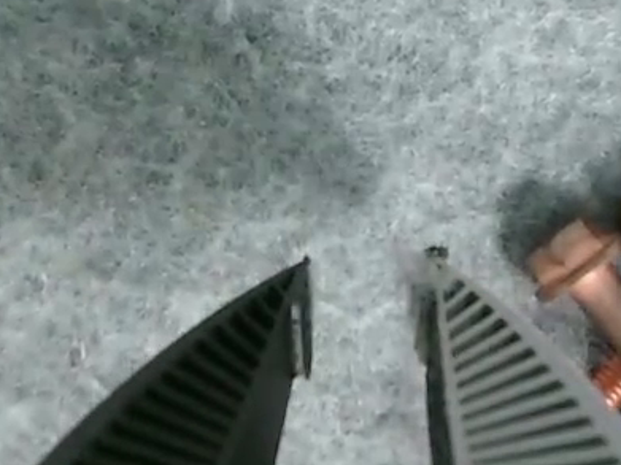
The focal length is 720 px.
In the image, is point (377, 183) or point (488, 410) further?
point (377, 183)

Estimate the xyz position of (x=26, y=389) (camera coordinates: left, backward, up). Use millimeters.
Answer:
(59, -154, -32)

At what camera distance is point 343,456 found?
0.153 m

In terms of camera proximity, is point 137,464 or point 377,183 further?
point 377,183

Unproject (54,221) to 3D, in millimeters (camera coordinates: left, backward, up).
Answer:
(52, -149, 2)

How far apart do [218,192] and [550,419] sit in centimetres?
8.2

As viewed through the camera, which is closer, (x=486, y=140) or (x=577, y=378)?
(x=577, y=378)

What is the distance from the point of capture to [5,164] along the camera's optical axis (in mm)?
148

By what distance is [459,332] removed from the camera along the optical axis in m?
0.106

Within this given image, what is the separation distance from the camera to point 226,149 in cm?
14.5

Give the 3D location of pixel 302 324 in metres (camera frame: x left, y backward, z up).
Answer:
(0.001, -0.125, -0.016)

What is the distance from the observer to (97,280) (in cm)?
15.0

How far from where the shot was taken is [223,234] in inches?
5.81

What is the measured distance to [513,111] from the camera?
5.59 inches

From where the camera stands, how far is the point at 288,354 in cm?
12.4

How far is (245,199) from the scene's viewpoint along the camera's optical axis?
14.6cm

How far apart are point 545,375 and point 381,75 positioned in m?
0.071

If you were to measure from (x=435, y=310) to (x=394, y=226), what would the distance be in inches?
1.42

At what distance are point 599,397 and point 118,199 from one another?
3.89 inches

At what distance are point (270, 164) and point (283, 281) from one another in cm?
2.9

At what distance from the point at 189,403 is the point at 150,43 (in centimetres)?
7.6
